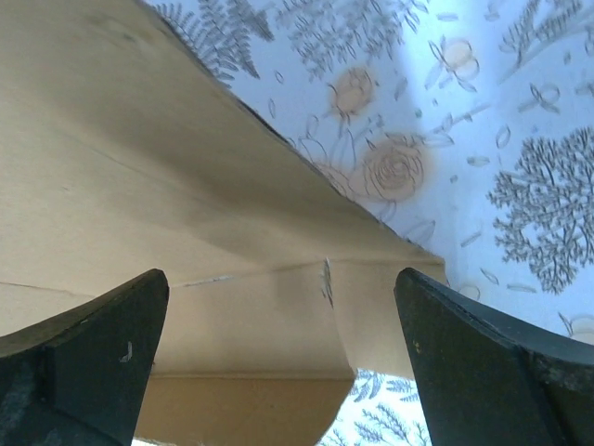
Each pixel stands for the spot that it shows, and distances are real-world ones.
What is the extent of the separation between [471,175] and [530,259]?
0.131 feet

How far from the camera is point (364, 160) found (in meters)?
0.184

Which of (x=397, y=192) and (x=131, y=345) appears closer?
(x=131, y=345)

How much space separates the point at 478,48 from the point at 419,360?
0.117 m

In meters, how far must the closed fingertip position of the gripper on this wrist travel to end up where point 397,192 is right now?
0.068

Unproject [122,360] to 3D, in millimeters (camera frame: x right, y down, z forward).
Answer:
(-47, 37, 106)

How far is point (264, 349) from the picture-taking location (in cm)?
22.3

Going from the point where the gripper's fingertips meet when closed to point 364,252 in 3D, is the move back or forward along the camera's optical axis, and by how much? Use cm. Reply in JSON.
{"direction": "forward", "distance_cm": 3.7}

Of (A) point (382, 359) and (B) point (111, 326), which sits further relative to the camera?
(A) point (382, 359)

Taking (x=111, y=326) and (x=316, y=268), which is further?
(x=316, y=268)

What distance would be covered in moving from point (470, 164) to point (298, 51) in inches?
3.70

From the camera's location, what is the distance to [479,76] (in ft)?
0.512

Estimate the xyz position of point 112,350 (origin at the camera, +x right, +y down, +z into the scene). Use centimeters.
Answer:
(-4.7, 3.3, 10.0)

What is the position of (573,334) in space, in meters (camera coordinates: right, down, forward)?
(0.106, 0.043, 0.156)

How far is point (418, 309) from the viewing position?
127 mm

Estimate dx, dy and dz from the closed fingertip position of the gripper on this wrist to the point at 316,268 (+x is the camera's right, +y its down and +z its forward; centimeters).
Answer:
(1.5, 0.3, 5.3)

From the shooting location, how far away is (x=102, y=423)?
94mm

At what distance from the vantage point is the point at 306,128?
19.5 centimetres

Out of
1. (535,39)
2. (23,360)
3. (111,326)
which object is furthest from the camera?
(535,39)

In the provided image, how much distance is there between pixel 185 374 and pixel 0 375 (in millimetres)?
205

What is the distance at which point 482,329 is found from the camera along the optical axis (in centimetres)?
8.8

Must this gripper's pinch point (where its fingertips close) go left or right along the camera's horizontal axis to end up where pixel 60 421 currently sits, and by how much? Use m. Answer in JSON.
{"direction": "left", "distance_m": 0.041}

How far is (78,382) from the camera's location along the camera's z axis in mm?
84

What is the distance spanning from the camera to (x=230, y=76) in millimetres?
211

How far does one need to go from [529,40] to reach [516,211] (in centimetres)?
6.2

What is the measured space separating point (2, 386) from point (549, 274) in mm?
173

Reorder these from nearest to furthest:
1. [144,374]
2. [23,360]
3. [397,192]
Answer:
[23,360], [144,374], [397,192]
